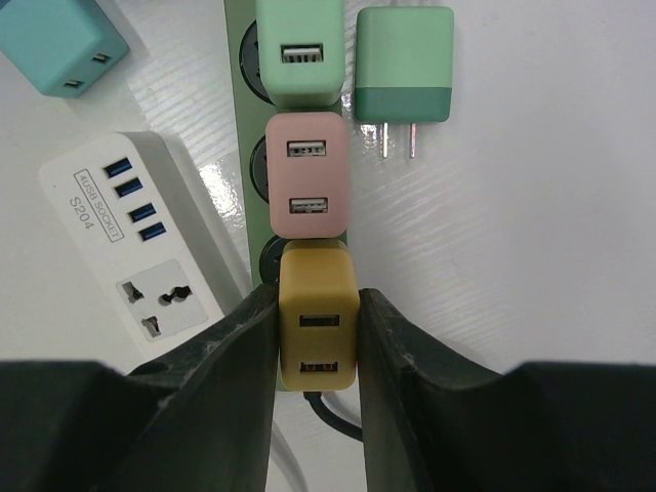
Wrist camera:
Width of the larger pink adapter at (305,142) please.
2.5 centimetres.
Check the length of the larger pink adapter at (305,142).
4.0 centimetres.
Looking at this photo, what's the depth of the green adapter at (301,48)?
11.8 centimetres.
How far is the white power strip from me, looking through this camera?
18.0 centimetres.
